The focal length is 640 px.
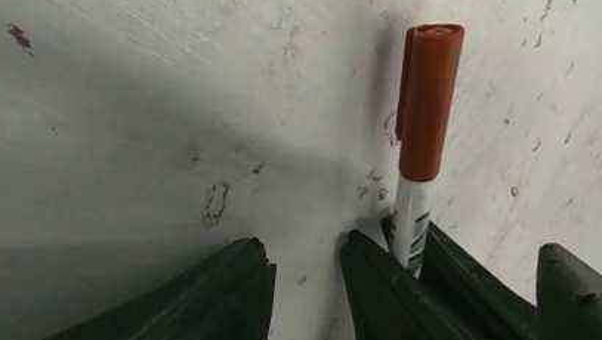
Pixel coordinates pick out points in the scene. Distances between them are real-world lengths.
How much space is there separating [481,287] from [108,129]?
113 mm

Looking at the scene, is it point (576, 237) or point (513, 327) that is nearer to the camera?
point (513, 327)

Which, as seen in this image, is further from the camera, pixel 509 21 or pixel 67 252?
pixel 509 21

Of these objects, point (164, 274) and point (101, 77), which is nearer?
point (101, 77)

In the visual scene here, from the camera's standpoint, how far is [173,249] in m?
0.140

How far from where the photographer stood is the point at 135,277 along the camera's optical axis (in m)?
0.137

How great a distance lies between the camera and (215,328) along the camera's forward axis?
0.368 ft

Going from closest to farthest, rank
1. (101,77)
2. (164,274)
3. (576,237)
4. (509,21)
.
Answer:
(101,77) → (164,274) → (509,21) → (576,237)

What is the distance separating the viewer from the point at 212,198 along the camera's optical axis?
0.140 meters

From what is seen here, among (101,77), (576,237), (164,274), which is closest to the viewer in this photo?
(101,77)

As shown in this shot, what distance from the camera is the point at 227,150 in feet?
0.444

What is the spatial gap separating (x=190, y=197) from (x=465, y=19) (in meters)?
0.090

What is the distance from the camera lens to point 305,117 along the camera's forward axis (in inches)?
5.81

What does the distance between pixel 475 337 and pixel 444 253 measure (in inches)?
1.06

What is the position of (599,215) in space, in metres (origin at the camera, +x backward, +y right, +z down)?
(-0.435, 0.217, 0.033)

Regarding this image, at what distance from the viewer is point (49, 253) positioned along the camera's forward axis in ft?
0.390

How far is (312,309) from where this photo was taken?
19.8 centimetres

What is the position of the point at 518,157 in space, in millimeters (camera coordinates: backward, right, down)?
(-256, 90, -5)

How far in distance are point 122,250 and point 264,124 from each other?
0.122 ft

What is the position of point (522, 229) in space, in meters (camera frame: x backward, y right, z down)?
(-0.315, 0.114, 0.031)

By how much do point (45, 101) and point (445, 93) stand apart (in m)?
0.087

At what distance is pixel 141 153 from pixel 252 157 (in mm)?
27

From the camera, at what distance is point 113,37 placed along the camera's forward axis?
105 millimetres
